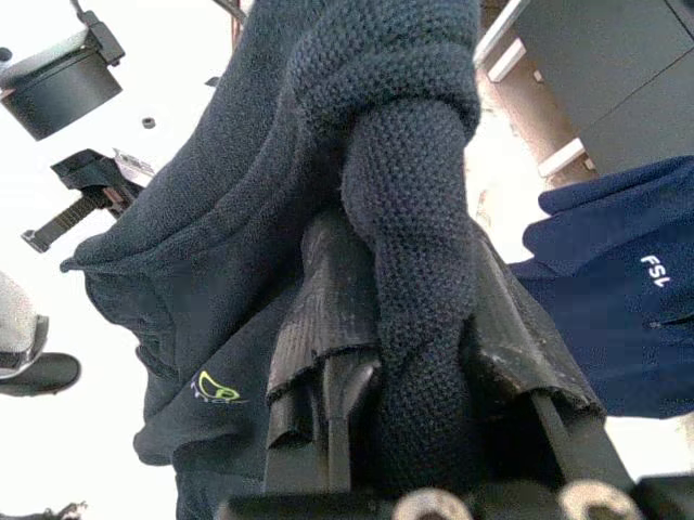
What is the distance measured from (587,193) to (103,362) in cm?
78.5

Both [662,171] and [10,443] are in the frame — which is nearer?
[662,171]

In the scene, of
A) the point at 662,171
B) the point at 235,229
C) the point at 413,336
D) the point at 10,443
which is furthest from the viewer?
the point at 10,443

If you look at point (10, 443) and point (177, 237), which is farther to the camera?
point (10, 443)

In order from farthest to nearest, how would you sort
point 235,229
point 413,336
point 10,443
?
point 10,443 > point 235,229 > point 413,336

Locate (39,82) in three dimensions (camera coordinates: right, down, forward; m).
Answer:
(-0.137, -0.078, 0.192)

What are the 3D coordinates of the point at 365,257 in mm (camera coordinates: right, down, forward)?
(3, 0, 66)

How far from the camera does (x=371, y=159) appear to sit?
0.188 ft

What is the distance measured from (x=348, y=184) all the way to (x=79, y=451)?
832 mm

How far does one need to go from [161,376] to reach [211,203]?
6.17 inches

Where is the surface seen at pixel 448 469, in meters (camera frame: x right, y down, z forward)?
(0.013, 0.028, 0.058)

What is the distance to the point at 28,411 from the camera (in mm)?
699

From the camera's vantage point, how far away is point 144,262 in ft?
0.464

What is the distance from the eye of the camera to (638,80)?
944mm

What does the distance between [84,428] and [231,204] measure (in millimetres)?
788

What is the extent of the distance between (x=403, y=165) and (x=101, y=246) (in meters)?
0.142

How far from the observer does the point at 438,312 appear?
0.056 m

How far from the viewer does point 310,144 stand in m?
0.070

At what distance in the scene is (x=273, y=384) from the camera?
2.38 inches

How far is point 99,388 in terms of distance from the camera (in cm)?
73.9

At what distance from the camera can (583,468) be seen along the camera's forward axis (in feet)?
0.207

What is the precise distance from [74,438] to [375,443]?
0.827 metres

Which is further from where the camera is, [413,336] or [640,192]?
[640,192]
